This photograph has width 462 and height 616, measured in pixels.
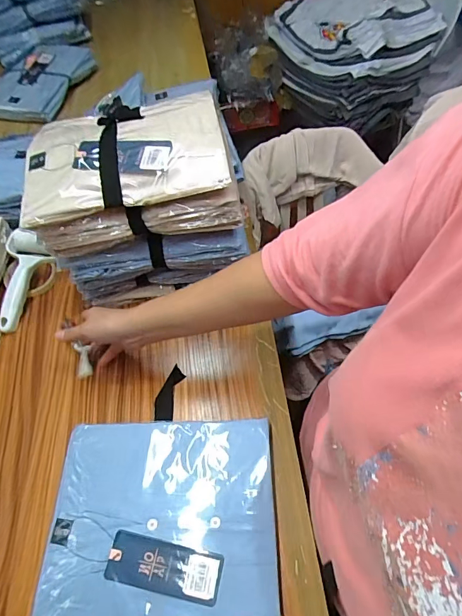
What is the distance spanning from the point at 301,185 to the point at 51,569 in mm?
950

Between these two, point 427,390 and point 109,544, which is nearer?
point 427,390

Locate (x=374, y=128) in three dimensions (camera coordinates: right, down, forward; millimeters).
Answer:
(607, -759, 1631)

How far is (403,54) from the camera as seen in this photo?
1.453 m

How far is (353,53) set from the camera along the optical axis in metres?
1.396

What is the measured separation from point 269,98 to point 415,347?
180.0 centimetres

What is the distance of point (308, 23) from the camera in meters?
1.562

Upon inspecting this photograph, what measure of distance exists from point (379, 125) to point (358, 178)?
0.723m

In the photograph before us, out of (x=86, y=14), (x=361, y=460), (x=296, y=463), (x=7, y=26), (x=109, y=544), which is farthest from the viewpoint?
(x=86, y=14)

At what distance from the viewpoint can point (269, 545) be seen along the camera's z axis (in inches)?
15.97

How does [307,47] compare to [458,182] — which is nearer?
[458,182]

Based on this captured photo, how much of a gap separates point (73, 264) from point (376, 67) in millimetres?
1401

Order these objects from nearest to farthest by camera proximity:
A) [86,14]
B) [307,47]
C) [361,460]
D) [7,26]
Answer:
[361,460], [7,26], [86,14], [307,47]

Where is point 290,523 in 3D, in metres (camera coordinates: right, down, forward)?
(0.069, 0.250, 0.441)

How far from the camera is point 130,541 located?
41.6 centimetres

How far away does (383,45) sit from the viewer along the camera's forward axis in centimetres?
139.7

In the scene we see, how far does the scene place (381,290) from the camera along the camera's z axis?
0.307 m

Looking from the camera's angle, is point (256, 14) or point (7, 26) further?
point (256, 14)

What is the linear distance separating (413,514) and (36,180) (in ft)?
1.697

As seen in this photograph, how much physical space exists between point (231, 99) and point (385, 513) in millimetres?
1827

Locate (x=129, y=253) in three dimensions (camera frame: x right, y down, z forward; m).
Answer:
(-0.141, -0.076, 0.541)

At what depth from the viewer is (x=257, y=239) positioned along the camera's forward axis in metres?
1.052

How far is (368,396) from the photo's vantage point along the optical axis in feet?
0.752
